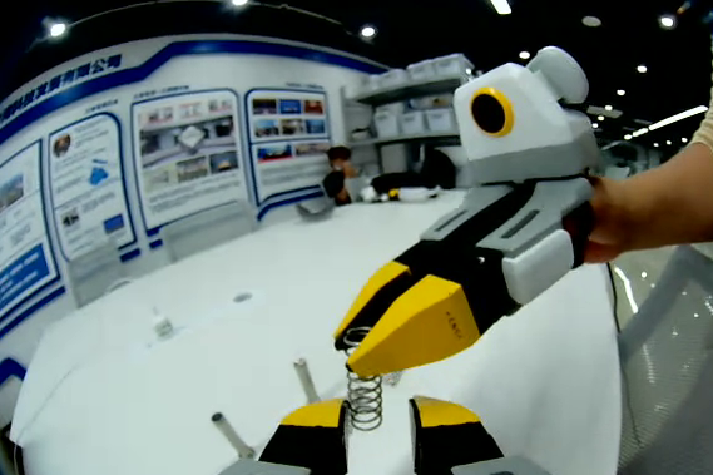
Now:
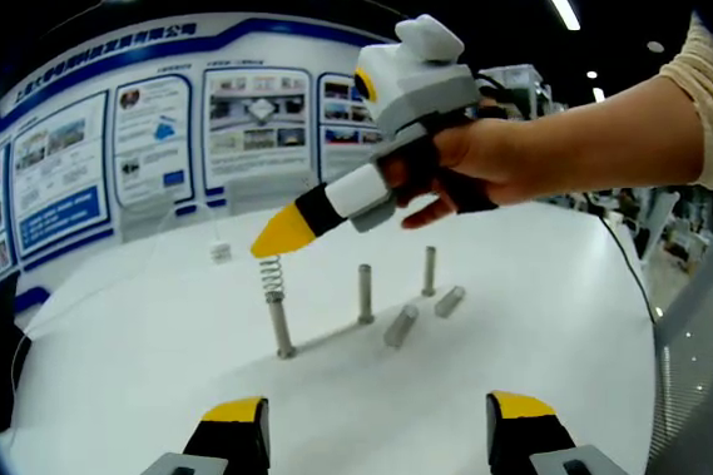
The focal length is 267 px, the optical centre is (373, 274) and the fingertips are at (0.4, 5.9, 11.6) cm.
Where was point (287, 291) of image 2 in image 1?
[228, 381]
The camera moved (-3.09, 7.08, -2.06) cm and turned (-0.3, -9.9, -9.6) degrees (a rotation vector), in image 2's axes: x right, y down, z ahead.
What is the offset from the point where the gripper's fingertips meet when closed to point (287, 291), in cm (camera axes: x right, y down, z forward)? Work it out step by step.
Match in image 1: (228, 381)
Lens distortion: too large to triangulate
Estimated depth ≈ 32.4 cm
Right of the camera ≈ -10.8 cm
Down from the camera ≈ 2.1 cm
From the fingertips = (right, down, depth) − fingertips = (-10.8, 2.1, 32.4) − (0.4, 5.9, 11.6) = (-11.2, -3.8, 20.8) cm
If I closed now, would that point be between the fingertips? no
